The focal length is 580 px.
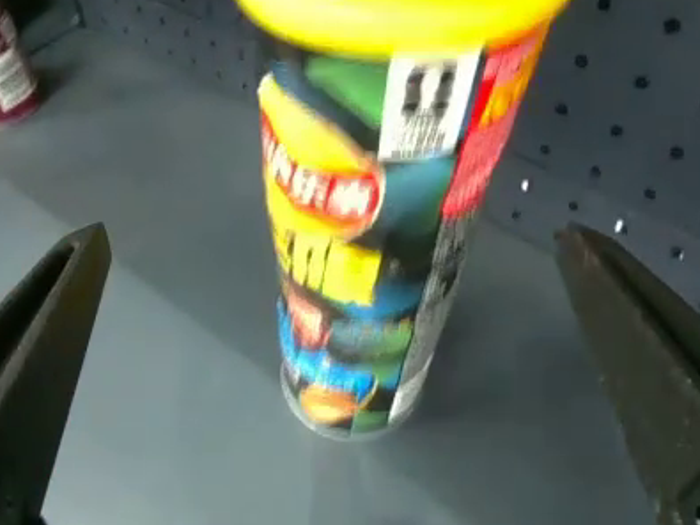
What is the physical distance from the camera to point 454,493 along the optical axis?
0.248 meters

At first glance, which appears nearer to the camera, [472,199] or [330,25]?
[330,25]

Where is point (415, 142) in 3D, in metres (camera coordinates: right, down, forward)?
(0.013, -0.024, 0.120)

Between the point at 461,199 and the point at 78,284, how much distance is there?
0.291 feet

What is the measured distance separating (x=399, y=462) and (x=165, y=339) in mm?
124

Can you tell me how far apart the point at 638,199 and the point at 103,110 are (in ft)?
1.059

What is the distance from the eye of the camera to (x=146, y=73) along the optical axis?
0.410 meters

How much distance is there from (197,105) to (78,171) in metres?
0.093

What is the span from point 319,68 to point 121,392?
20.7 centimetres

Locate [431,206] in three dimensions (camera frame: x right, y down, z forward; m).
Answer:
(0.019, -0.013, 0.140)

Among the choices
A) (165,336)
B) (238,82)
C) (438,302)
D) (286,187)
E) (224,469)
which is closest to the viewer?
(286,187)

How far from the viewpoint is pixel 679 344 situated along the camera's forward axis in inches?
3.76

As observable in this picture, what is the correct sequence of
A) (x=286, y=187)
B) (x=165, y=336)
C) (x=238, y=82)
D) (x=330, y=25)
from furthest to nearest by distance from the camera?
(x=238, y=82) → (x=165, y=336) → (x=286, y=187) → (x=330, y=25)

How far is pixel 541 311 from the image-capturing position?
0.305 metres

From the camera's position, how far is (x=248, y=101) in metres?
0.396

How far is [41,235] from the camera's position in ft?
1.031

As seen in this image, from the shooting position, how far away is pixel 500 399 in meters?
0.275

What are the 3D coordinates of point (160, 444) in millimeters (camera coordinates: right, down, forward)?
(-83, 80, 248)

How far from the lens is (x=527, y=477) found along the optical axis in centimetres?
25.4

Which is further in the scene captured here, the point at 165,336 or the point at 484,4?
the point at 165,336

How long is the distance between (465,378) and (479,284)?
56 mm

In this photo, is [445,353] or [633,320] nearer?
[633,320]

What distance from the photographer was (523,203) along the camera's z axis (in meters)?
0.322
